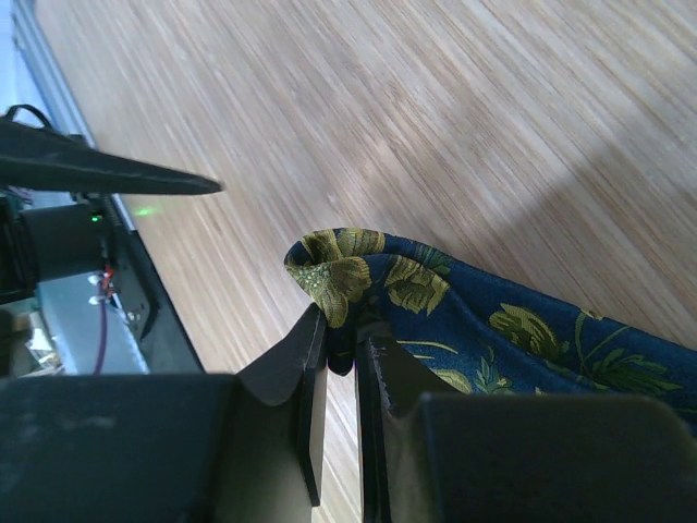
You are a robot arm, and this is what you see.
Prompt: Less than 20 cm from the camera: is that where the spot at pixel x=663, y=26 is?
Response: yes

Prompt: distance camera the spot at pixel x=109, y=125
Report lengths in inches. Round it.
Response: 14 in

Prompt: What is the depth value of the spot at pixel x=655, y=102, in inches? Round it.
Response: 4 in

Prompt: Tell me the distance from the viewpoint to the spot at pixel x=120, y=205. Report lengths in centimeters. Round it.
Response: 37 cm

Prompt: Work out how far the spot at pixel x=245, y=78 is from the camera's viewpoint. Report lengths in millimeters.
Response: 204 mm

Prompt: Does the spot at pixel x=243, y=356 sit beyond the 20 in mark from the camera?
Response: no

